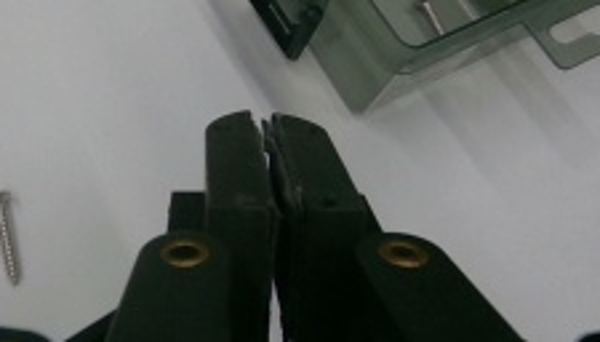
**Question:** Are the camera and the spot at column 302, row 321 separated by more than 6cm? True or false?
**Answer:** true

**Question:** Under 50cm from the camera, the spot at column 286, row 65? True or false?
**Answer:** true

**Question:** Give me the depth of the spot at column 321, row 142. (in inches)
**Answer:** That's 3.7in.

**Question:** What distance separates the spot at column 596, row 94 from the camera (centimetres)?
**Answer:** About 21.1cm from the camera.

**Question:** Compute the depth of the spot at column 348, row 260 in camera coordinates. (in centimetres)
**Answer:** Looks like 8.0cm.

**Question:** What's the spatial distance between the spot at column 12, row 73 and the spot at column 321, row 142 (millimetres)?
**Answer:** Around 116mm, point to point.

